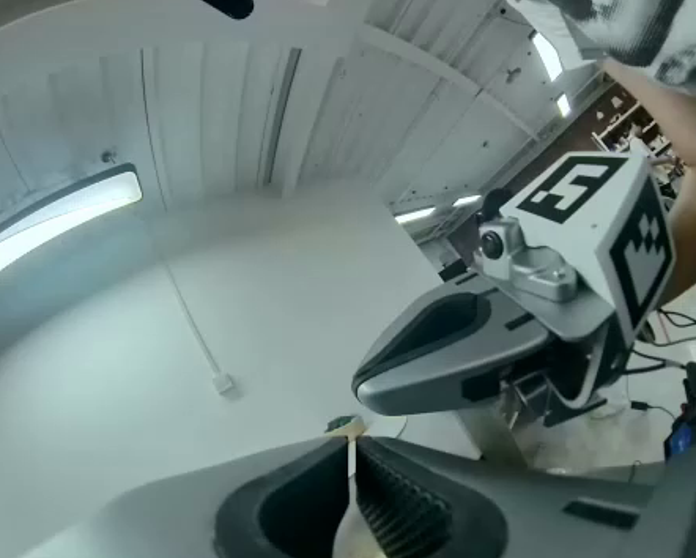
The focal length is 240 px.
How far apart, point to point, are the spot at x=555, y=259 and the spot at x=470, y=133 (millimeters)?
That's roughly 3999 millimeters.
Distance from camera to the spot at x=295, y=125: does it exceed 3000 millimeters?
no
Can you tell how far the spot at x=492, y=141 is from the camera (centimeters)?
Depth: 350.0 centimeters.
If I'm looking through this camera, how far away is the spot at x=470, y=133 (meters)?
Maybe 3.041 meters.
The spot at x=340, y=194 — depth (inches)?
About 88.3 inches.
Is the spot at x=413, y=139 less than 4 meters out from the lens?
yes
